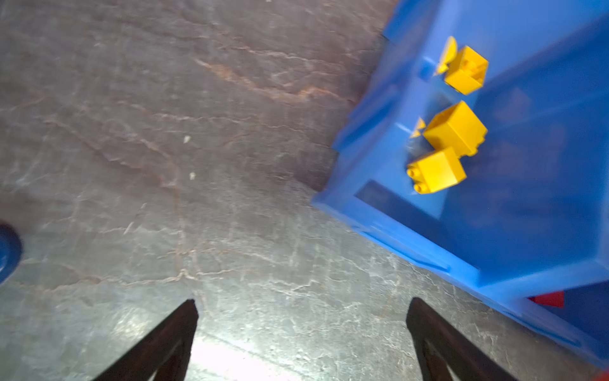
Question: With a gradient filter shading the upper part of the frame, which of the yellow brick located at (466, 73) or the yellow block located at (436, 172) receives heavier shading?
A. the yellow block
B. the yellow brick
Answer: B. the yellow brick

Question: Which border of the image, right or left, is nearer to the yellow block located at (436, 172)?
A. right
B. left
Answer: A. right

